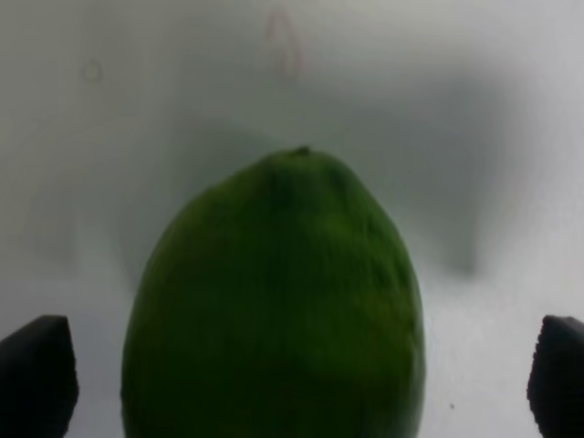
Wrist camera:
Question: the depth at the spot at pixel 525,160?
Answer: ~0.129 m

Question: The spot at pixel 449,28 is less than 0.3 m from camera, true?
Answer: yes

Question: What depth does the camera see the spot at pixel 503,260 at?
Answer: ~0.138 m

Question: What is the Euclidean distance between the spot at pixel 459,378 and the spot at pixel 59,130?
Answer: ~0.117 m

